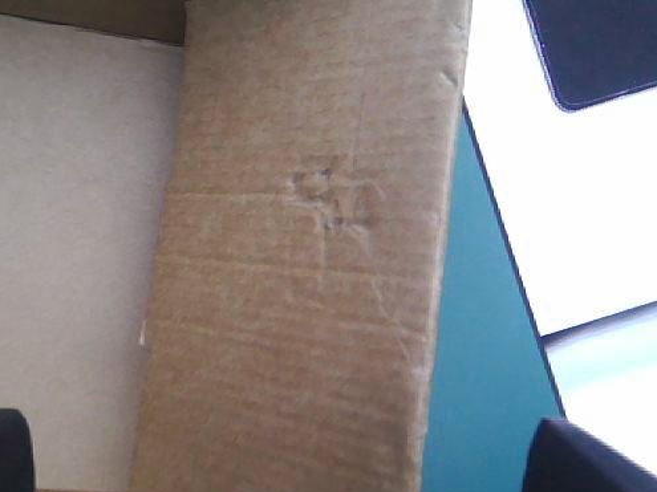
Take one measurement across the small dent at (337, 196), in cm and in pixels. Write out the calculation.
True size ≈ 1.6 cm
Opposite edges: (319, 213), (360, 175)
Apparent size = sqrt((360 - 319)^2 + (213 - 175)^2) = 56 px
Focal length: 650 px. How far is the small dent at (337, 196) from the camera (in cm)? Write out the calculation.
Depth = focal length * true size / apparent size = 650 * 1.6 / 56 = 18.6 cm
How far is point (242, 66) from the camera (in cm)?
21.6
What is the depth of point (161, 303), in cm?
22.5
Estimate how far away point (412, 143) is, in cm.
17.7
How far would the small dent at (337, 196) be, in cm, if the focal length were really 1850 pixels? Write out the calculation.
Depth = focal length * true size / apparent size = 1850 * 1.6 / 56 = 52.9 cm
